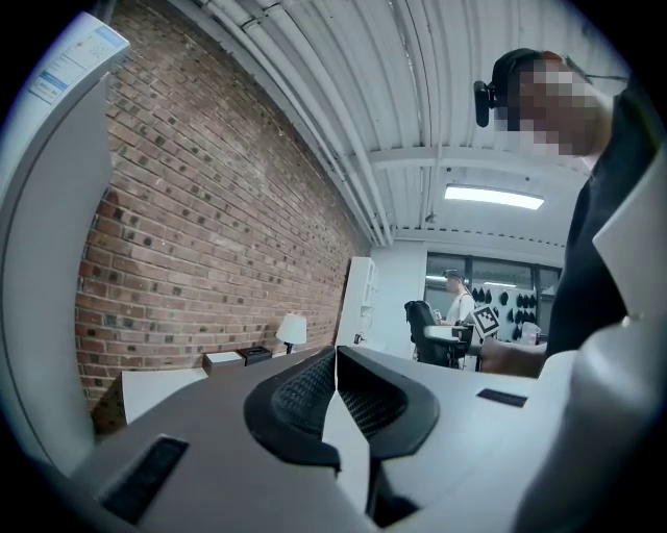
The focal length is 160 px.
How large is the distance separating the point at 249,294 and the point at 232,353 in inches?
15.11

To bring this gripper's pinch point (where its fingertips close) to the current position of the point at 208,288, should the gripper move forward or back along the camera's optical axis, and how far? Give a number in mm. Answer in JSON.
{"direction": "forward", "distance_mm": 587}

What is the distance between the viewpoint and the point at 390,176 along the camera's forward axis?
1.919m

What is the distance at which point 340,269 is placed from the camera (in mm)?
2092

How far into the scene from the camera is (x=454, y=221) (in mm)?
2453

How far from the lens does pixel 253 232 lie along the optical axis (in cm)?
92.1

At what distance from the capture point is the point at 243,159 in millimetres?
767

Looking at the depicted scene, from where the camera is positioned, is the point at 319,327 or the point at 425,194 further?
the point at 425,194

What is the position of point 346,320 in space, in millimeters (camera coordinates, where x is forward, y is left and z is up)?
(2025, -190, -709)

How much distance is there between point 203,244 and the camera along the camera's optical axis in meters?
0.657

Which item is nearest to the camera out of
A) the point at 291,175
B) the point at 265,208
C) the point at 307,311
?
the point at 265,208

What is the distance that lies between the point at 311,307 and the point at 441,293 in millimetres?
2737

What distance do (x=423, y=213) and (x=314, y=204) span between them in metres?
2.122

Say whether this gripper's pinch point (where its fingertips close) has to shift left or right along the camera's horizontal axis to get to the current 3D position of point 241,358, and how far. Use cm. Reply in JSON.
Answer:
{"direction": "left", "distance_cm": 52.6}

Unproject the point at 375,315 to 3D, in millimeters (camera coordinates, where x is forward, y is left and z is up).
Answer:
(2833, -819, -926)

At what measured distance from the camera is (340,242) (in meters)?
2.024

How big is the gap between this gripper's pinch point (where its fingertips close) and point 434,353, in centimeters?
32.1

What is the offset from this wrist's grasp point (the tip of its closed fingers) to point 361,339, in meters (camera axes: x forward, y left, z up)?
(1.843, -0.374, -0.915)

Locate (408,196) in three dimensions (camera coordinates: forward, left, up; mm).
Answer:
(2206, -1190, 1118)

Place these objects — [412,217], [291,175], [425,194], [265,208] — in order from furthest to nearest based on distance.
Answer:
[412,217] → [425,194] → [291,175] → [265,208]

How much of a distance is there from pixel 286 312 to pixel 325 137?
1591mm

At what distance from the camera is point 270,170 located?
95.7cm

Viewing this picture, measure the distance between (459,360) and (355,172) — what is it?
176.1 centimetres

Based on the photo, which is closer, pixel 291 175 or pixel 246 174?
pixel 246 174

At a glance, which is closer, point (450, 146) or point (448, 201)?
point (450, 146)

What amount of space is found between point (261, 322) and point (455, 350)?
1.098 meters

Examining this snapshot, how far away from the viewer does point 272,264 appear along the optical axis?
3.563 feet
